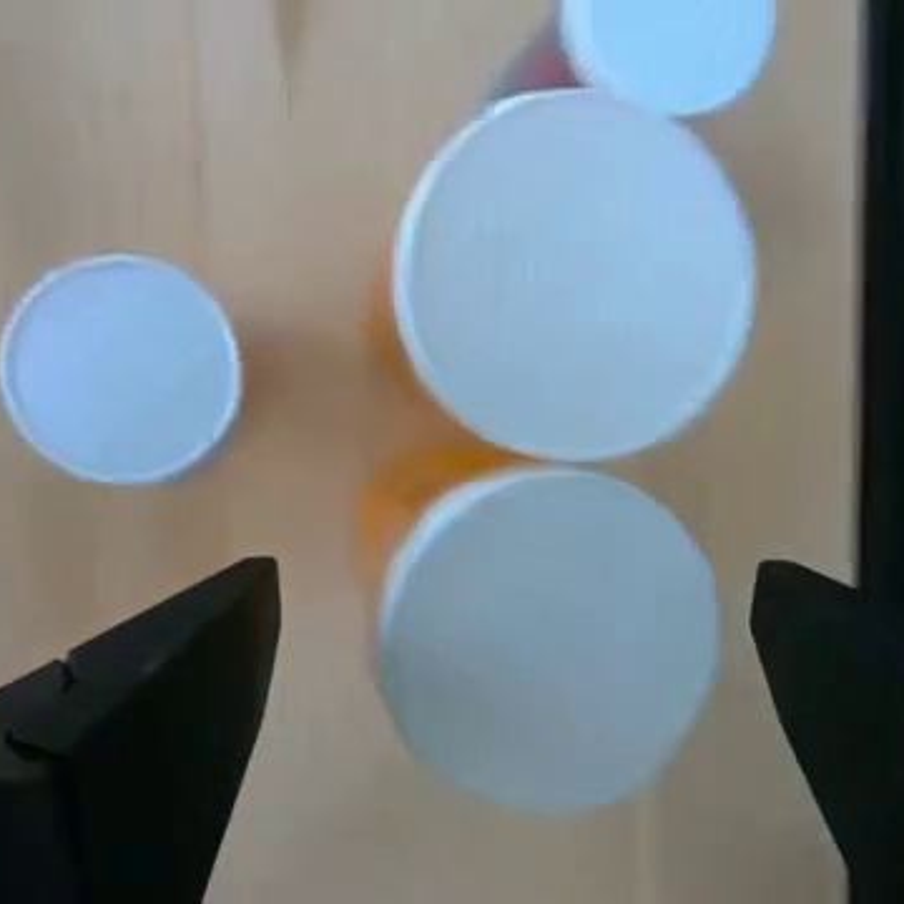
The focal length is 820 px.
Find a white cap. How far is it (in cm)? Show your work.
Position in the image: (116, 355)
Edges: (119, 257), (119, 483)
Apparent span = 483 - 257 = 226 px
True span ~ 2.3 cm
Depth = focal length * true span / apparent span = 820 * 2.3 / 226 = 8.3 cm
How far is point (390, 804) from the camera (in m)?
0.177
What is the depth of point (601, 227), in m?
0.087
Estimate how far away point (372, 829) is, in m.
0.176
